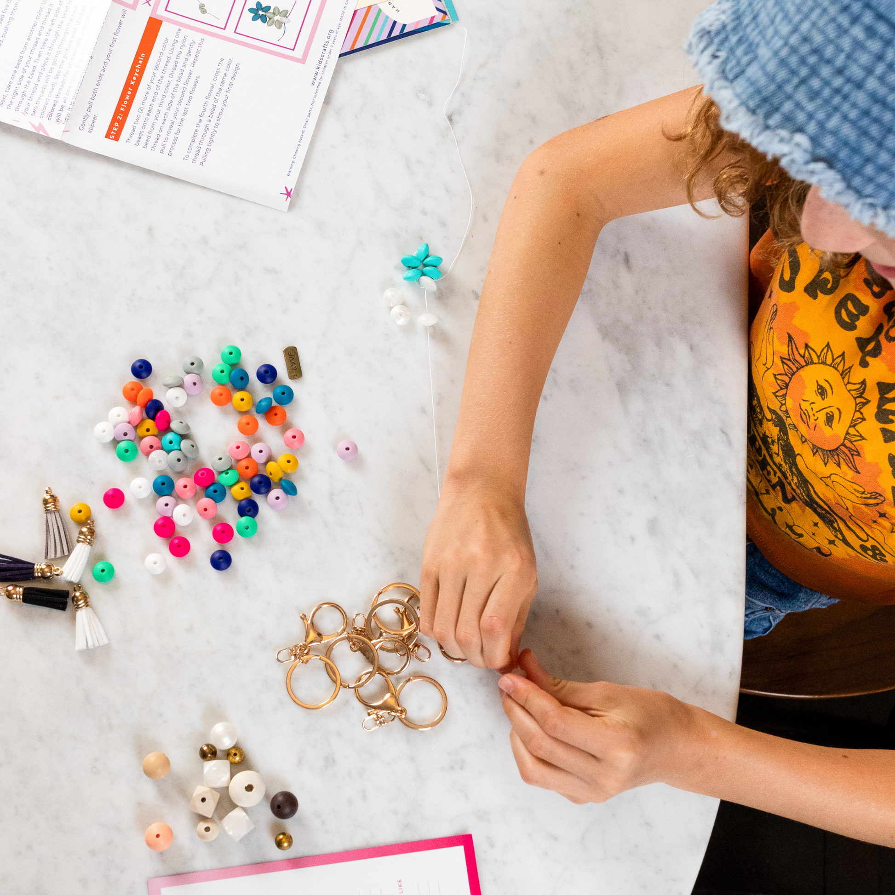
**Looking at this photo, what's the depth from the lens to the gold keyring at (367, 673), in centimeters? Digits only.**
58.2

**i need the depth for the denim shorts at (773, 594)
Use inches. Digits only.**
28.0

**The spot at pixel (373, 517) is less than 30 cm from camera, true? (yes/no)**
no

